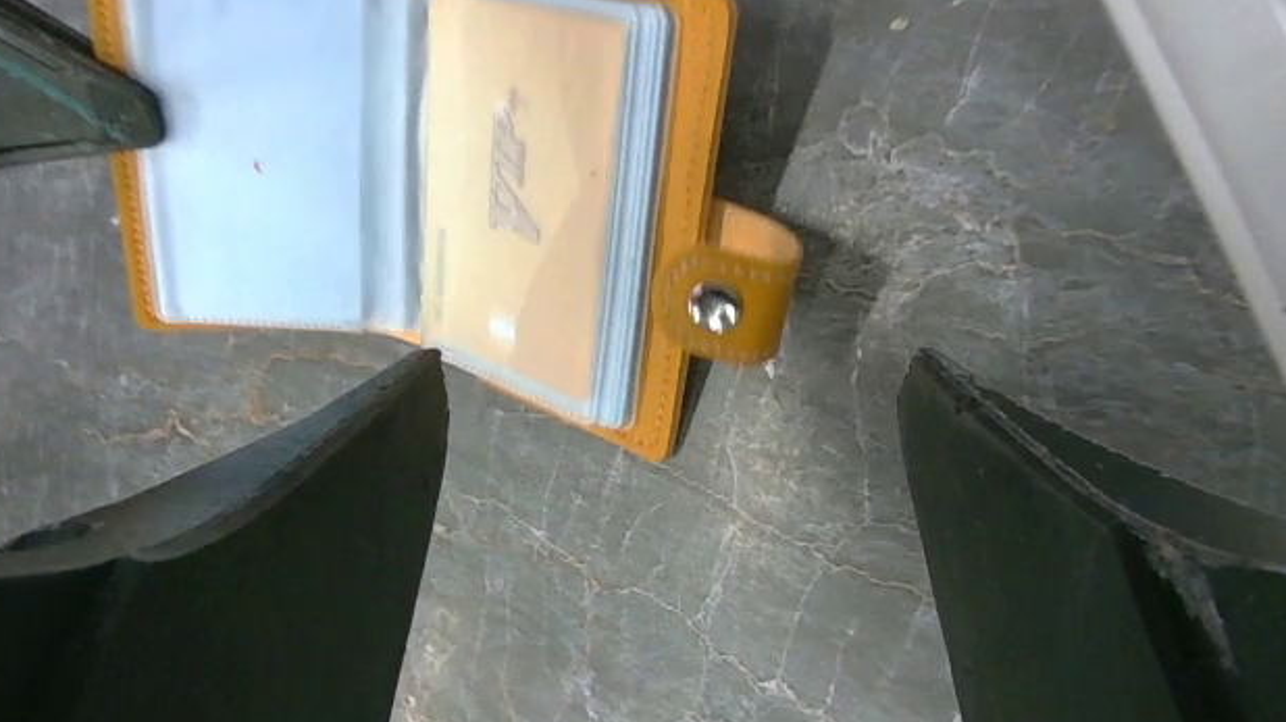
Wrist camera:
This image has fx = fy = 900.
the gold card seen at (523, 94) len = 8.5cm
the card holder seen at (425, 177) to the gold card seen at (523, 94) dist = 3.9cm
